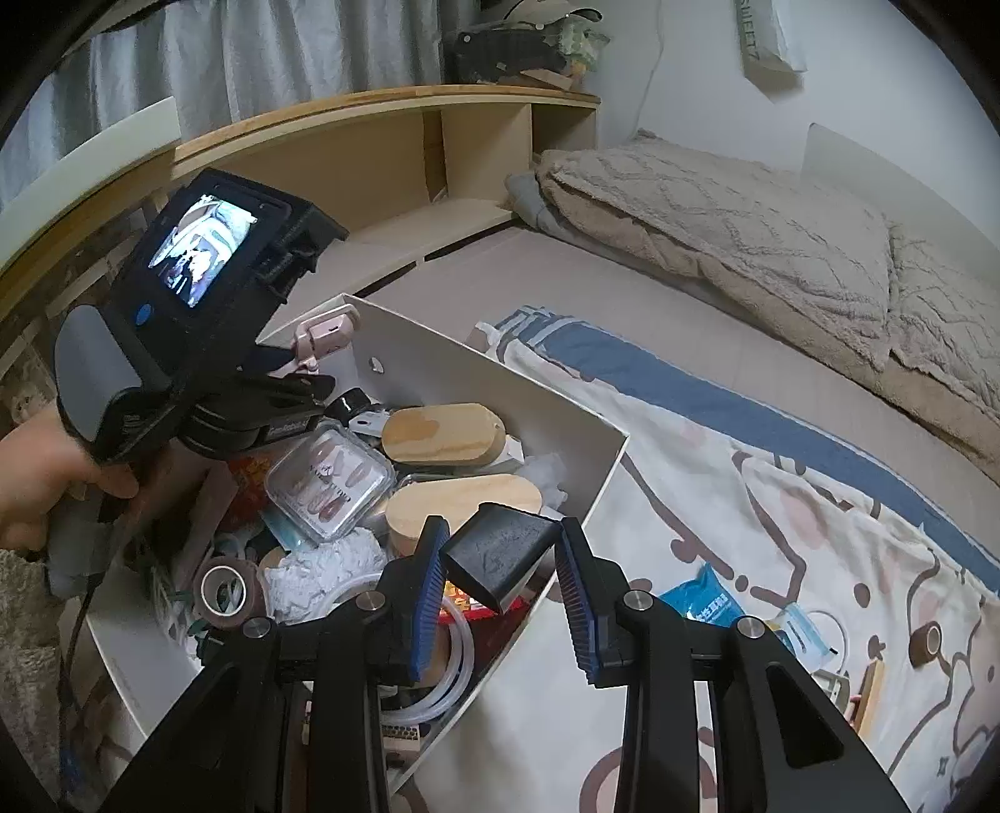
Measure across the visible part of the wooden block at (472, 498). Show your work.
Physical span ≈ 8.8 cm
Edges: (389, 526), (527, 480)
Apparent span = √((527 − 389)² + (526 − 480)²) = 145 px
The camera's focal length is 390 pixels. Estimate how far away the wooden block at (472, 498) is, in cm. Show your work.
Distance = focal length × physical span / apparent span = 390 × 8.8 / 145 = 23.7 cm
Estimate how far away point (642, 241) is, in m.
0.583
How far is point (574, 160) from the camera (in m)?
0.608
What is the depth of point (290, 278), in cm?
12.3
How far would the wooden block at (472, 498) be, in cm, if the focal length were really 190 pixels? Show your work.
Distance = focal length × physical span / apparent span = 190 × 8.8 / 145 = 11.5 cm
